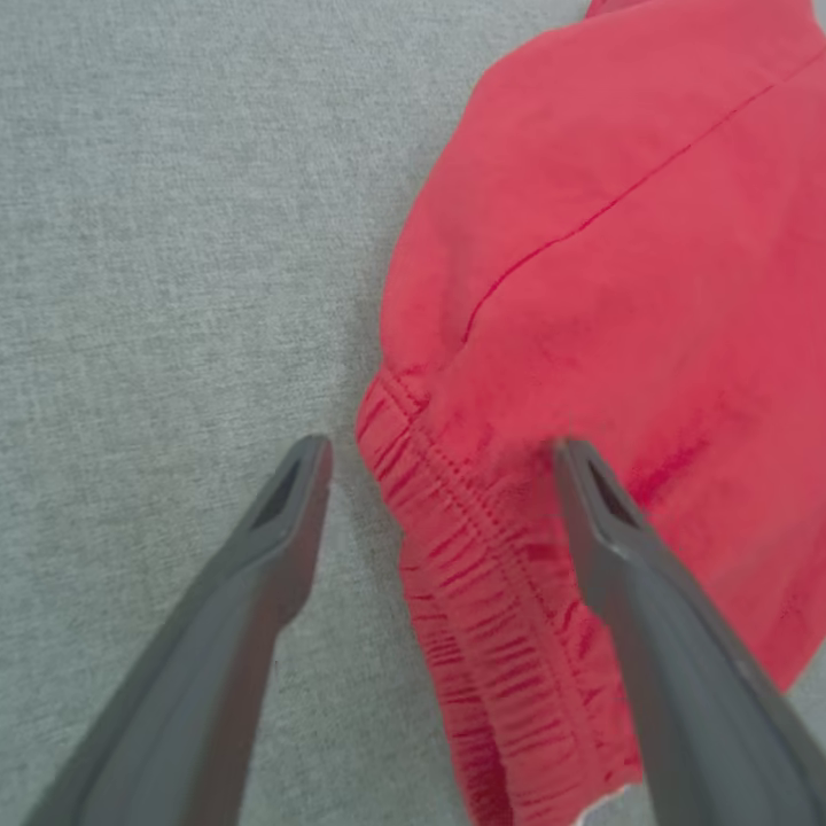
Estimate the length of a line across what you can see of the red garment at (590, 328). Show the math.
Real span ~ 17.2 cm
Endpoints: (462, 120), (800, 669)
Span in pixels = sqrt((800 - 462)**2 + (669 - 120)**2) = 645 px
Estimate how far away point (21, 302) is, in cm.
13.0
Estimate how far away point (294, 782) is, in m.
0.123
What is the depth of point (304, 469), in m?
0.095
